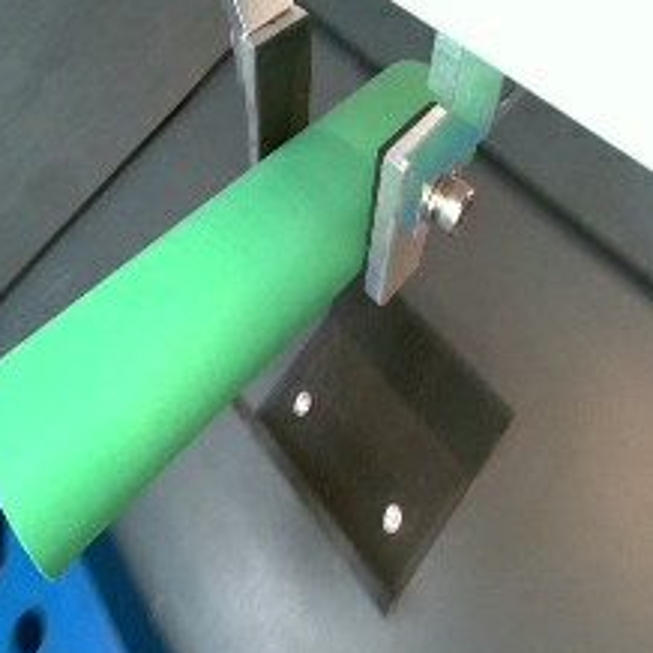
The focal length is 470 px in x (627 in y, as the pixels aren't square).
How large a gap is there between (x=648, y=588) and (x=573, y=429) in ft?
0.227

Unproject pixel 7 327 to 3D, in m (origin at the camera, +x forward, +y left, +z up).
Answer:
(0.360, 0.256, -0.001)

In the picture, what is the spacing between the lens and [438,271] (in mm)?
332

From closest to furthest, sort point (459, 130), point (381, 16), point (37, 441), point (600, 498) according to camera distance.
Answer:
point (37, 441)
point (459, 130)
point (600, 498)
point (381, 16)

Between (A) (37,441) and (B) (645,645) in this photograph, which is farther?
(B) (645,645)

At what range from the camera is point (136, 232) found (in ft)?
1.222

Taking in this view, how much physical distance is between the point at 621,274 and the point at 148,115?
1.217ft

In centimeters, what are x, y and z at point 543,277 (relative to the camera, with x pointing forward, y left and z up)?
(32.2, -14.5, 2.5)

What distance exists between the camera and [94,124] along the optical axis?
372 mm

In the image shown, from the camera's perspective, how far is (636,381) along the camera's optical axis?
29.4 centimetres

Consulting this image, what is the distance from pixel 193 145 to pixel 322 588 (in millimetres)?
282

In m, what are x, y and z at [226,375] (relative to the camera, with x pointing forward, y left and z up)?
(0.123, 0.026, -0.010)

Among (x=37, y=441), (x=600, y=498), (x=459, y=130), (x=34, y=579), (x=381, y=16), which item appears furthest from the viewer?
(x=381, y=16)

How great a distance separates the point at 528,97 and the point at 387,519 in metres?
0.232

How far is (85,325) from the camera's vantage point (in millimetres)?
109

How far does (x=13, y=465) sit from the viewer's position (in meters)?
0.093

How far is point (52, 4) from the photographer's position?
0.344 meters

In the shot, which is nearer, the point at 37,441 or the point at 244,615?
the point at 37,441

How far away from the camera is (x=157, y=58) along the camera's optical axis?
1.264ft

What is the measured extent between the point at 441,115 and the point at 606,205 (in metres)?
0.245

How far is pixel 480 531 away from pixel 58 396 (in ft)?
0.806

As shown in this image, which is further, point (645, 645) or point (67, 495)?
point (645, 645)

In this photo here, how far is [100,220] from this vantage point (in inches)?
15.00
